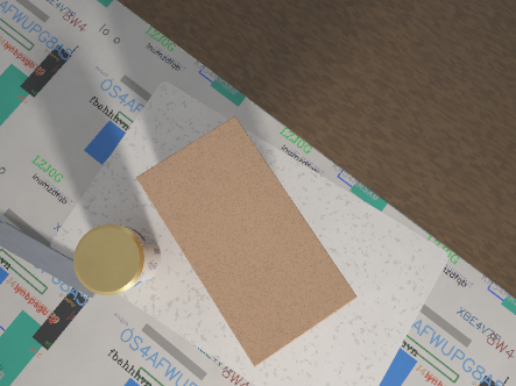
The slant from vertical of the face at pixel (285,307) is 90 degrees.
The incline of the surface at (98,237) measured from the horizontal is 1 degree.
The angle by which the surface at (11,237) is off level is 0 degrees.
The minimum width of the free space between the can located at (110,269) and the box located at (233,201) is 4.2 cm.
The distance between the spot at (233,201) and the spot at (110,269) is 17.4 cm.
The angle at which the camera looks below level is 81 degrees.
